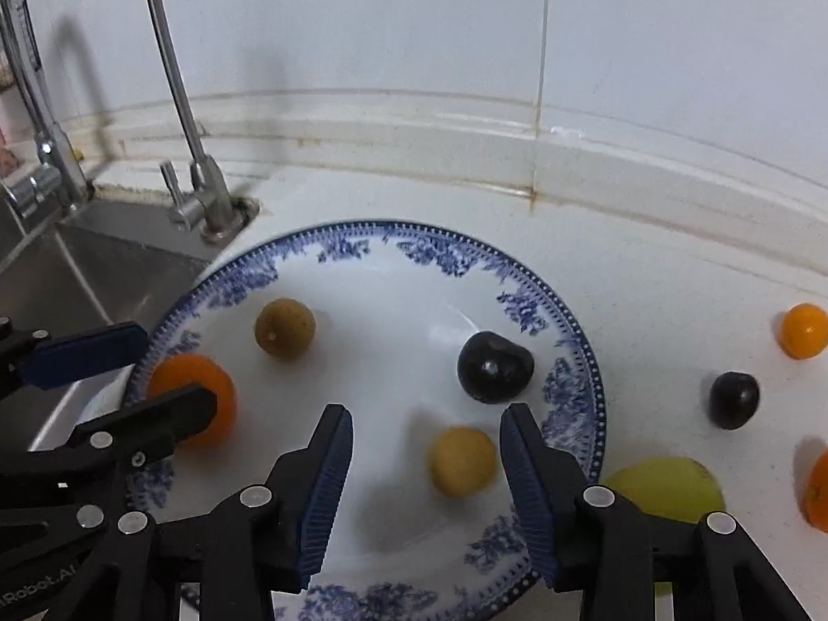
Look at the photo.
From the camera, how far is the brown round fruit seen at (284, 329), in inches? About 7.2in.
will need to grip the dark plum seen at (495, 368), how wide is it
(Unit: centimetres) Around 2.9cm across.
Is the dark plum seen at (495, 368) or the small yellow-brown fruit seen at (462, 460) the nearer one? The small yellow-brown fruit is nearer the lens.
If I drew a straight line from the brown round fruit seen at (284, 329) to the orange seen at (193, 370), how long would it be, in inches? It's about 1.8in.
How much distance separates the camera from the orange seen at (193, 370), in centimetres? It's 15.5cm away.
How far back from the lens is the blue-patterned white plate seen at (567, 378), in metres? Around 0.172m.
